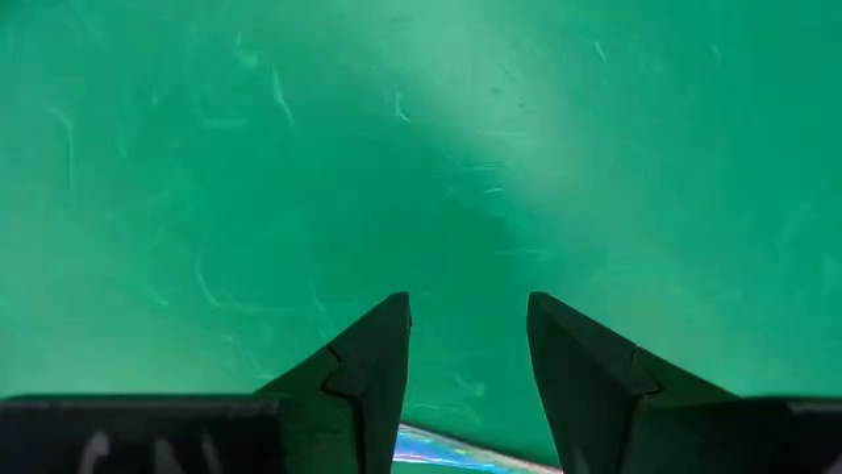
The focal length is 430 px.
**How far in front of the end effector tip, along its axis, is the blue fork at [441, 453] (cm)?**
3.2

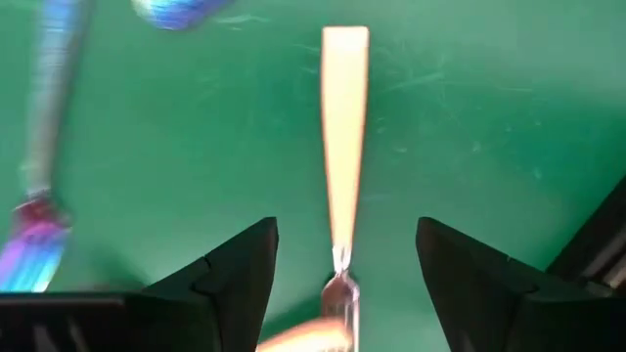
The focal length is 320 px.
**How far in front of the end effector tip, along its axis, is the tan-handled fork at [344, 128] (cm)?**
5.5

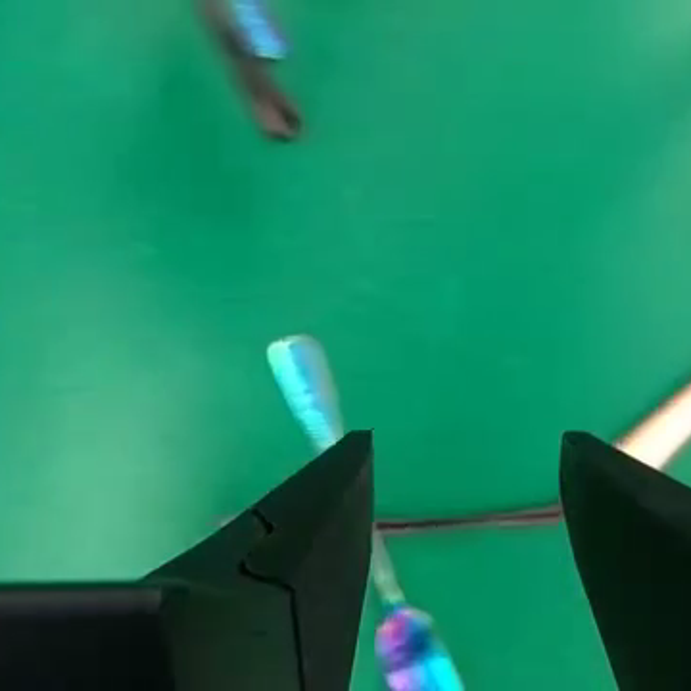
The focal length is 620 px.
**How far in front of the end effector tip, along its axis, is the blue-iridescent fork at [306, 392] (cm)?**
14.7

